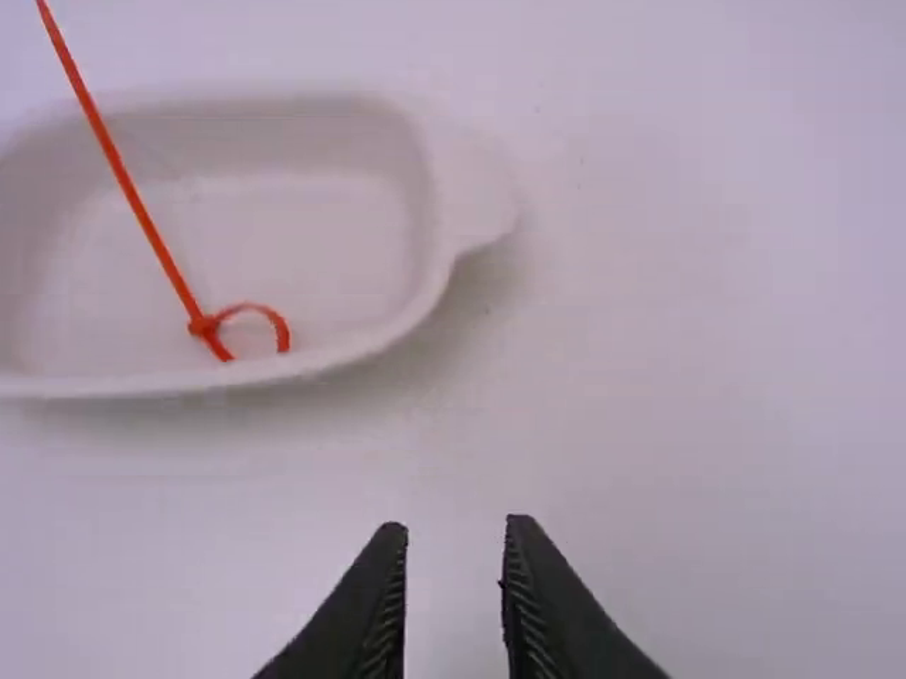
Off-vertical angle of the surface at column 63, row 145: 11°
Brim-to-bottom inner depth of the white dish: 4.0 centimetres
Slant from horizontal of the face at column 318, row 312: 1°
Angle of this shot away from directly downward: 30°
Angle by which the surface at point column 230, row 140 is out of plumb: 11°
